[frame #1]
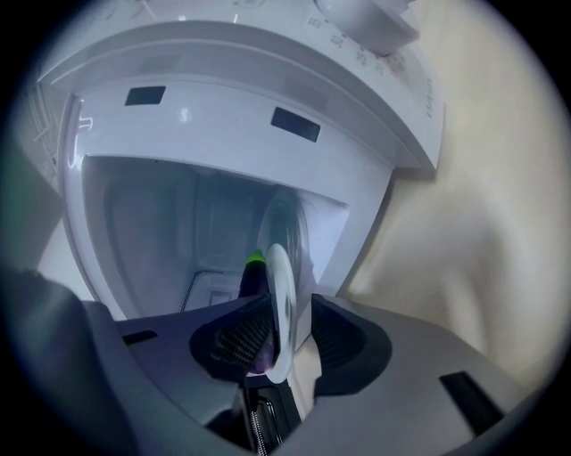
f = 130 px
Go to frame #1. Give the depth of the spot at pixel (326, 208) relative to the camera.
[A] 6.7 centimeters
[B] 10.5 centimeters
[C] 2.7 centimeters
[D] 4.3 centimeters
B
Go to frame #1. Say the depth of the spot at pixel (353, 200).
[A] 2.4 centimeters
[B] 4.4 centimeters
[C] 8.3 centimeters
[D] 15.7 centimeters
C
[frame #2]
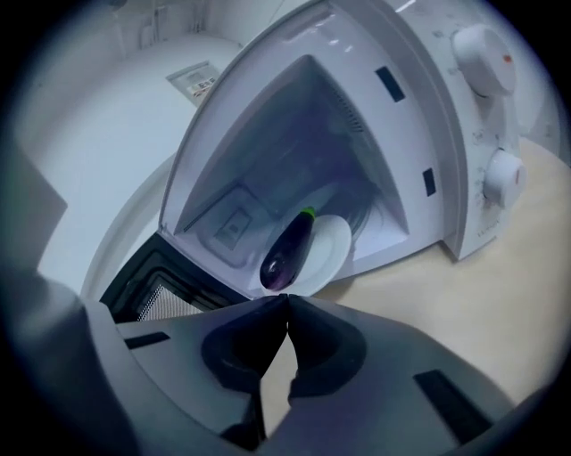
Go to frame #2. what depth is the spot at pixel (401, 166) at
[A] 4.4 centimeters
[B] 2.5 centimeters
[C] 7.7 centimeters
C
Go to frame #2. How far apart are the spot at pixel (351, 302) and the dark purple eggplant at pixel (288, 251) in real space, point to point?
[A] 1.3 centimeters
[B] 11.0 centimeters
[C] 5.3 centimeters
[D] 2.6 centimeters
B
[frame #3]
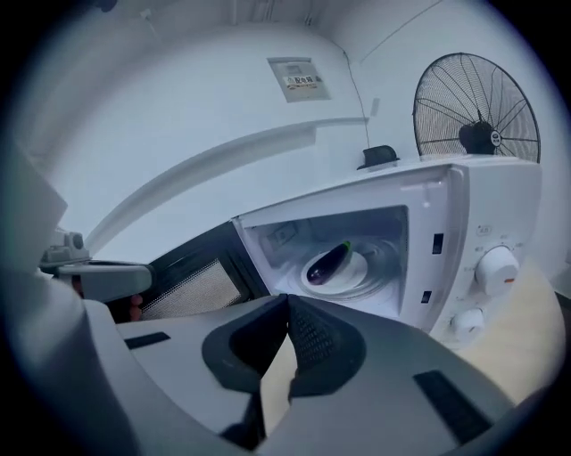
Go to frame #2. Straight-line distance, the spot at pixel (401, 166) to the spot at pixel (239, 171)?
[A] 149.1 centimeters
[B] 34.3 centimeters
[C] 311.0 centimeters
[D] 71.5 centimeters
B
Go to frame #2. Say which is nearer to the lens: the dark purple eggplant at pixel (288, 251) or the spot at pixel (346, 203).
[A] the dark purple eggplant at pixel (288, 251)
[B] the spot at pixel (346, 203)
A
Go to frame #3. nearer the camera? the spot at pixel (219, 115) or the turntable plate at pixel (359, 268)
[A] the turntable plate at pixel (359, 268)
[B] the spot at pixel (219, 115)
A
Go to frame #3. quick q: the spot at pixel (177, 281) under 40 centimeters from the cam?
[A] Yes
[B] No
A
